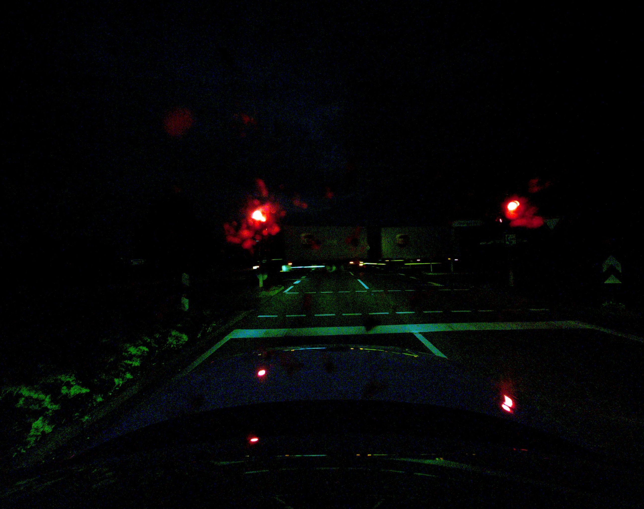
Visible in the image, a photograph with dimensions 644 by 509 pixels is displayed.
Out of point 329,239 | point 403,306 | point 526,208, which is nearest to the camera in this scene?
point 403,306

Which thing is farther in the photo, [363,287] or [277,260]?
[277,260]

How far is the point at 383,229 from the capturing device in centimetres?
2192

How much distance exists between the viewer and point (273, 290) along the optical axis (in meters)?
10.0

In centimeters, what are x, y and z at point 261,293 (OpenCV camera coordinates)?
(-250, 156, 933)

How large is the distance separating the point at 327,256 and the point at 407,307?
13948mm

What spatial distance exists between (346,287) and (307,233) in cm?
982

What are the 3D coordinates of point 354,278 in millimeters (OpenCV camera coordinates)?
(1795, 1577, 15186)

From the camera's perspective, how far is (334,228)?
68.0 feet

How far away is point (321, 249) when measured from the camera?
20.3 m

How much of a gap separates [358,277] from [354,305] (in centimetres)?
857

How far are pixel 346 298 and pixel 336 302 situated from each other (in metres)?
0.74

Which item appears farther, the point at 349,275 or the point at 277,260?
the point at 277,260

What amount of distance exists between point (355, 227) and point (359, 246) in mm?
1762

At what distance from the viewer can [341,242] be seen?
20.8 metres

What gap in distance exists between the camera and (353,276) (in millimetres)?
16848

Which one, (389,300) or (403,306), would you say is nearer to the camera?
(403,306)

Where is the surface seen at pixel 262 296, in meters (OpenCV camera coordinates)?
(-2.37, 1.59, 8.90)

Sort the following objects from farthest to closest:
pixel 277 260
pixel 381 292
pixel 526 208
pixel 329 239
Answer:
pixel 329 239, pixel 277 260, pixel 526 208, pixel 381 292

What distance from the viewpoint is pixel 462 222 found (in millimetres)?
17587

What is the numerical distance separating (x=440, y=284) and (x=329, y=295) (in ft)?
20.1

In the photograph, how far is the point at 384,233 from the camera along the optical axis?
71.2 ft

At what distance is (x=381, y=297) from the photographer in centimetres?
844
